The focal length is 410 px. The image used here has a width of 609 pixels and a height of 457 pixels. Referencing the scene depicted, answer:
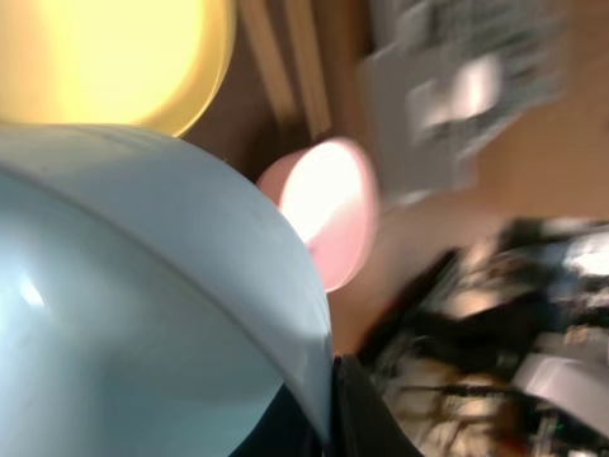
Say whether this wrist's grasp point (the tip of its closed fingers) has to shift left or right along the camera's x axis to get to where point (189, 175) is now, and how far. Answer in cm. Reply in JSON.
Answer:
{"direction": "left", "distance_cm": 2.8}

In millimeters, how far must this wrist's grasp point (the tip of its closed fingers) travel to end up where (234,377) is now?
53

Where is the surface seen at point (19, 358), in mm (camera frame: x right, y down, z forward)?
(-82, 38, 123)

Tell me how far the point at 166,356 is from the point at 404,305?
45.8 cm

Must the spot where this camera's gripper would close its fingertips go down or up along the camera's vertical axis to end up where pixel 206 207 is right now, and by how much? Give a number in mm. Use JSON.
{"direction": "up", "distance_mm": 38}

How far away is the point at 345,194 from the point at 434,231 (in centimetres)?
30.3

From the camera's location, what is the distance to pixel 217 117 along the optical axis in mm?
295

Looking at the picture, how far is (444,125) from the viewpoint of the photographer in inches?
15.94

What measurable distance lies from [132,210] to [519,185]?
1.002 metres

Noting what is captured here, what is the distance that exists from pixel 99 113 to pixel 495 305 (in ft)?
1.479

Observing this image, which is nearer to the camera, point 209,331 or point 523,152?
point 209,331

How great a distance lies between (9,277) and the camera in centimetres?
12.1

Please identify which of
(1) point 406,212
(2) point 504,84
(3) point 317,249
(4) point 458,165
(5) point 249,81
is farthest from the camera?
(2) point 504,84

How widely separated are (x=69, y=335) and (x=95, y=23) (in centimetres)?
17.5

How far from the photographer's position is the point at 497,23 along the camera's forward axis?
2.221ft

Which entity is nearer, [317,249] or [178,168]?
[178,168]

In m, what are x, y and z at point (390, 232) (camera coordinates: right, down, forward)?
(0.107, 0.006, 0.510)

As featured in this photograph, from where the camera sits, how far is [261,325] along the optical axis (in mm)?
66

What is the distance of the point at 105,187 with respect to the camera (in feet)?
0.219

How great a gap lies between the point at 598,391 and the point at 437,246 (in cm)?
28.7

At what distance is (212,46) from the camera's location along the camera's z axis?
269 mm

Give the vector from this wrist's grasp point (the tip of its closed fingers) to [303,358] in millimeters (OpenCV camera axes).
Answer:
(-4, -12, -24)

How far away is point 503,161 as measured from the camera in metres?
0.905

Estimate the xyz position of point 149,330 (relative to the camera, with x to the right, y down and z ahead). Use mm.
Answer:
(-52, 34, 141)

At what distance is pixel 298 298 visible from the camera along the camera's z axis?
0.085 meters

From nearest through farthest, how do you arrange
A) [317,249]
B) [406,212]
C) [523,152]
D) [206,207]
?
[206,207] → [317,249] → [406,212] → [523,152]

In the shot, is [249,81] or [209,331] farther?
[249,81]
